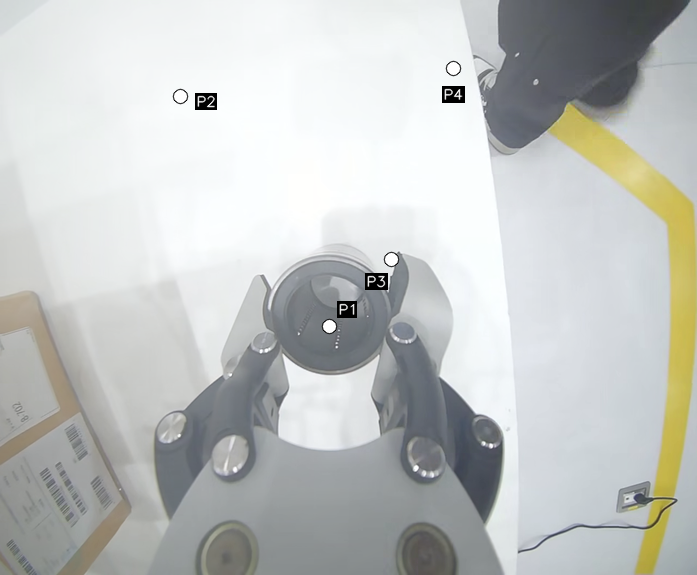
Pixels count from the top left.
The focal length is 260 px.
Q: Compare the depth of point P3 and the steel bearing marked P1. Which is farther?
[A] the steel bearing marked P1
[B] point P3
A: B
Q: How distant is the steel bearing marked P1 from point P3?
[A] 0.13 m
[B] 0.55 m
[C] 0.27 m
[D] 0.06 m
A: D
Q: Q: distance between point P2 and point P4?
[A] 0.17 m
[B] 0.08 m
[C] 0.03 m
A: A
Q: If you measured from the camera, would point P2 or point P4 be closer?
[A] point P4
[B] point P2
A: A
